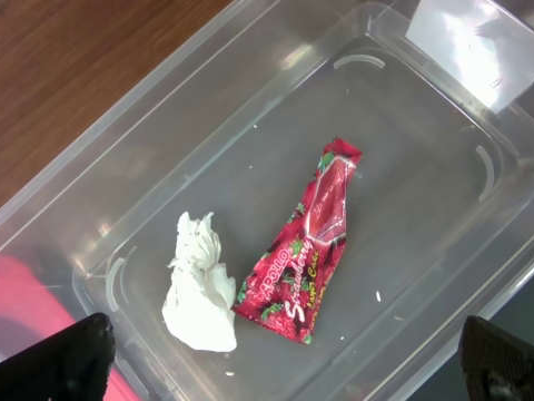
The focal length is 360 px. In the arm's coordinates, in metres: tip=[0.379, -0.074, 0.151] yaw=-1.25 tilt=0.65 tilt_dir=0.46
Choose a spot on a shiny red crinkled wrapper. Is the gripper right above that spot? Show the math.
Shiny red crinkled wrapper: pixel (306, 262)
Where the gripper would land: (309, 299)
Error right in the picture: about -0.002 m
Error up in the picture: about 0.025 m
Picture right, in the arm's axes = (cos(yaw), sin(yaw)) = (cos(-1.25), sin(-1.25)) = (0.315, -0.949)
Picture up, in the arm's axes = (-sin(yaw), cos(yaw)) = (0.949, 0.315)
Move = error right * picture right + error up * picture up = -0.002 * (0.315, -0.949) + 0.025 * (0.949, 0.315) = (0.023, 0.010) m
Target = tip + move = (0.379, -0.074) + (0.023, 0.010) = (0.402, -0.064) m
Distance to move = sqrt(0.023^2 + 0.010^2) = 0.025 m
Lined up (within 0.02 m)? 0.025 >= 0.02, so no
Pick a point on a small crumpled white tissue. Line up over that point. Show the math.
Small crumpled white tissue: pixel (198, 292)
Where the gripper would land: (309, 299)
Error right in the picture: about -0.069 m
Error up in the picture: about 0.005 m
Picture right, in the arm's axes = (cos(yaw), sin(yaw)) = (cos(-1.25), sin(-1.25)) = (0.315, -0.949)
Picture up, in the arm's axes = (-sin(yaw), cos(yaw)) = (0.949, 0.315)
Move = error right * picture right + error up * picture up = -0.069 * (0.315, -0.949) + 0.005 * (0.949, 0.315) = (-0.017, 0.067) m
Target = tip + move = (0.379, -0.074) + (-0.017, 0.067) = (0.362, -0.007) m
Distance to move = sqrt((-0.017)^2 + 0.067^2) = 0.069 m
Lined up before moving (within 0.02 m)? 0.069 >= 0.02, so no
